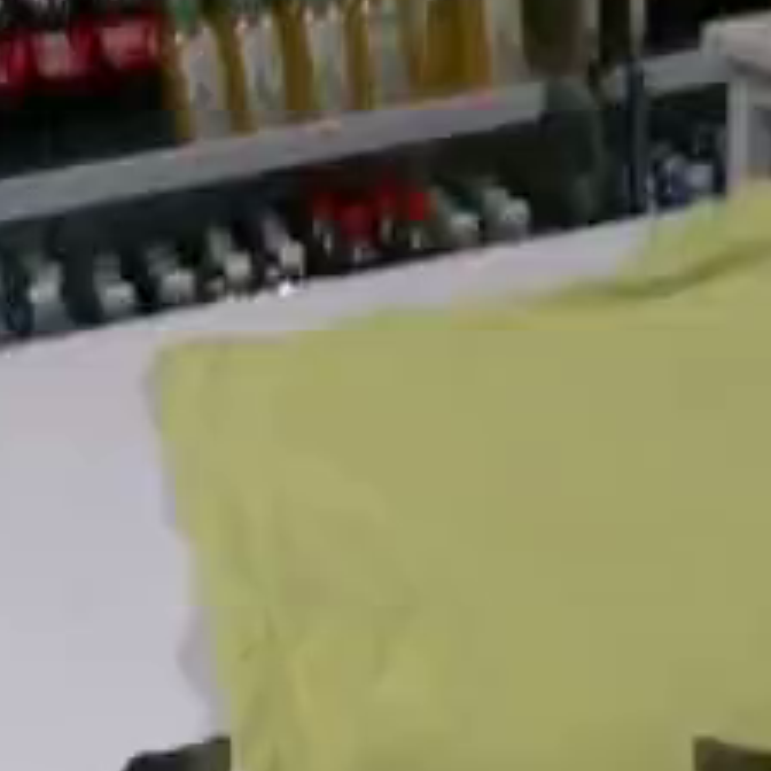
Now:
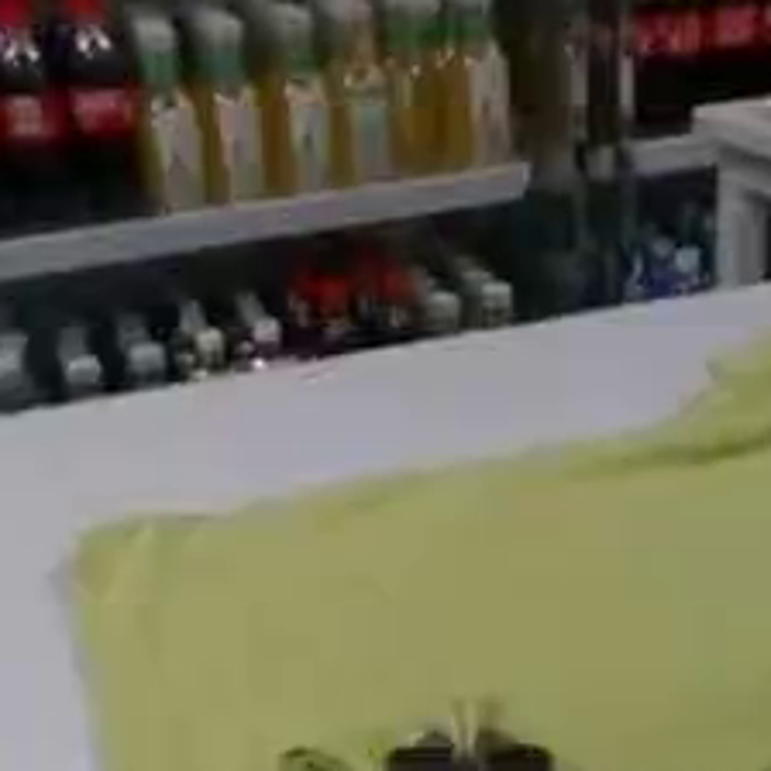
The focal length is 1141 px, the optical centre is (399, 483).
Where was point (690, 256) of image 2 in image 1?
[702, 172]
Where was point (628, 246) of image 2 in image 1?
[641, 162]
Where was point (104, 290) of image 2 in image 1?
[135, 221]
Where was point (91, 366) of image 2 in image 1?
[126, 293]
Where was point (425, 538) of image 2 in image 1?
[459, 423]
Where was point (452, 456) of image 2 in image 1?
[481, 354]
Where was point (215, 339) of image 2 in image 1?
[243, 263]
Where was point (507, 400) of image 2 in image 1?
[529, 305]
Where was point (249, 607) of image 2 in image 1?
[310, 483]
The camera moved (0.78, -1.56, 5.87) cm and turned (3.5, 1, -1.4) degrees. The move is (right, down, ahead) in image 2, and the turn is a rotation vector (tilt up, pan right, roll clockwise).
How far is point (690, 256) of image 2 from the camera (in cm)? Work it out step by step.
In image 1: (702, 172)
Lens distortion: small
Corrected for the turn = (702, 172) rotated by (-3.5, -1, 1.4) degrees = (683, 254)
Parallax in x = 683 - 690 = -7 px, too small to triangulate
Estimated depth ~ 148.6 cm
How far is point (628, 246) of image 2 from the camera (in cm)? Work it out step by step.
In image 1: (641, 162)
Lens distortion: small
Corrected for the turn = (641, 162) rotated by (-3.5, -1, 1.4) degrees = (624, 243)
Parallax in x = 624 - 628 = -4 px, too small to triangulate
Estimated depth ~ 132.1 cm
